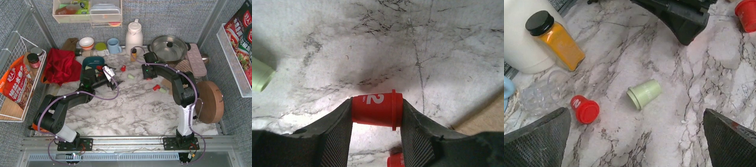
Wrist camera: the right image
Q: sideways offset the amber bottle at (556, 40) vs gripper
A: Left: 0.123 meters
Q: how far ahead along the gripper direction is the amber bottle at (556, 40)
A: 0.211 meters
